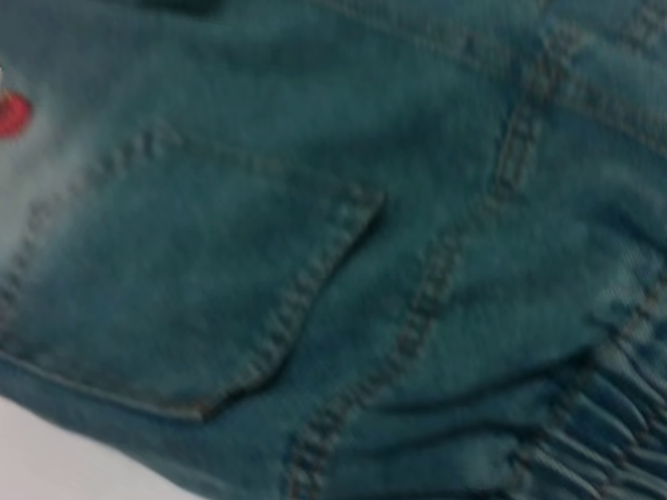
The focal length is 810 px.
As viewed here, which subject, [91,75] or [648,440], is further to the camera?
[91,75]

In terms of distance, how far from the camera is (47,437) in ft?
0.98

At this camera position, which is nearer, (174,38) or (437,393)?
(437,393)

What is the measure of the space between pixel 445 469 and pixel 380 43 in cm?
15.9

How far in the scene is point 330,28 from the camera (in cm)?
31.8

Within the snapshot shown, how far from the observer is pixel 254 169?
1.030ft

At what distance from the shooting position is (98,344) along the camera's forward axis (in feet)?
0.97

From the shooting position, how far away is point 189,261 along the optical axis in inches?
11.97

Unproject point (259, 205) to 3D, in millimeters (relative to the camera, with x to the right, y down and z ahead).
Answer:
(-28, -17, 307)

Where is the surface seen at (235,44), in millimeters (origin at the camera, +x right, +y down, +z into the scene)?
(-40, -84, 335)

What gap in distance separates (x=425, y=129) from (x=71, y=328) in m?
0.15

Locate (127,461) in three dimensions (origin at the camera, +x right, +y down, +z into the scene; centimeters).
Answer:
(-7.1, 7.4, 28.6)

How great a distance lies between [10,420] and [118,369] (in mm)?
52

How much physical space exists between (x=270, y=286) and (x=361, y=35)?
0.340ft

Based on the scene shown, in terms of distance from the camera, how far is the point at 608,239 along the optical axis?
0.26 meters

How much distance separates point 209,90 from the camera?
1.094 ft

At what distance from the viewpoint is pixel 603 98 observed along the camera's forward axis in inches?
10.82

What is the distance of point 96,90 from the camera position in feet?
1.16

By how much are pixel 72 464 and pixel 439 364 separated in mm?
134

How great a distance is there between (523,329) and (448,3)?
12.5 cm
